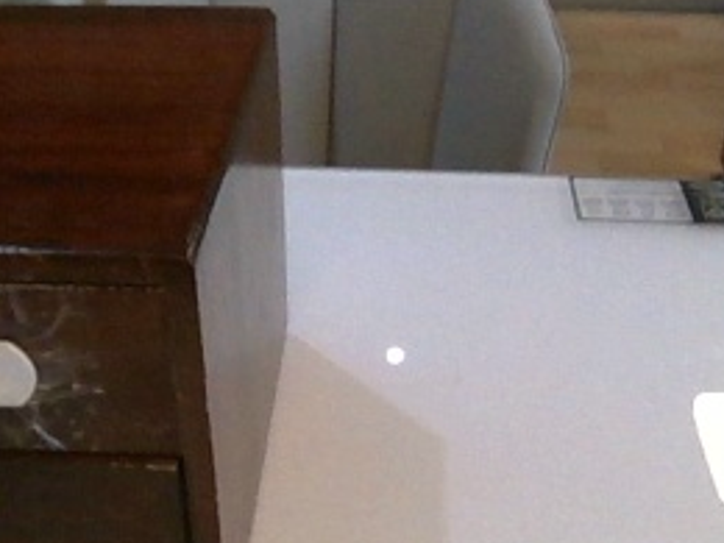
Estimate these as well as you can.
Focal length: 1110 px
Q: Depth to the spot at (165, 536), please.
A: About 45.8 cm.
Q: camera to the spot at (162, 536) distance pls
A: About 45.8 cm.
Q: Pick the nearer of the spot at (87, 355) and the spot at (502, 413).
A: The spot at (87, 355).
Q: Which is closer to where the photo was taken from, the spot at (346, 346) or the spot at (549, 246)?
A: The spot at (346, 346).
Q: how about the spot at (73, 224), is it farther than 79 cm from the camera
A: Nope.
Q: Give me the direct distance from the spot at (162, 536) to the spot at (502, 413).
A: About 27.1 cm.
